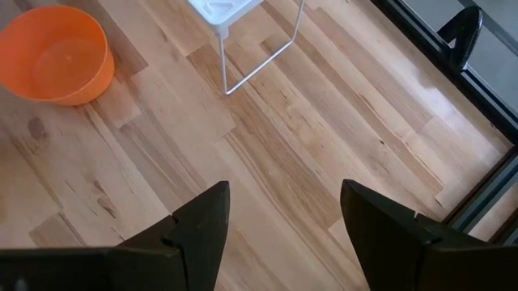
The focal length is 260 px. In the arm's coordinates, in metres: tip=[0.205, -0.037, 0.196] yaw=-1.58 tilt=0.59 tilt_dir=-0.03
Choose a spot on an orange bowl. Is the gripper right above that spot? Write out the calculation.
Orange bowl: pixel (57, 56)
Going straight down, the gripper lands at: (270, 202)
Gap right in the picture ≈ -0.274 m
Gap up in the picture ≈ 0.180 m
Picture right, in the arm's axes = (cos(yaw), sin(yaw)) = (cos(-1.58), sin(-1.58)) = (-0.009, -1.000)
Picture up, in the arm's axes = (-sin(yaw), cos(yaw)) = (1.000, -0.009)
Move = gap right × picture right + gap up × picture up = -0.274 × (-0.009, -1.000) + 0.180 × (1.000, -0.009) = (0.182, 0.272) m
Goal = tip + move = (0.205, -0.037) + (0.182, 0.272) = (0.387, 0.235) m
Length of the move = √(0.182² + 0.272²) = 0.327 m
Lined up (within 0.02 m)? 0.327 ≥ 0.02, so no
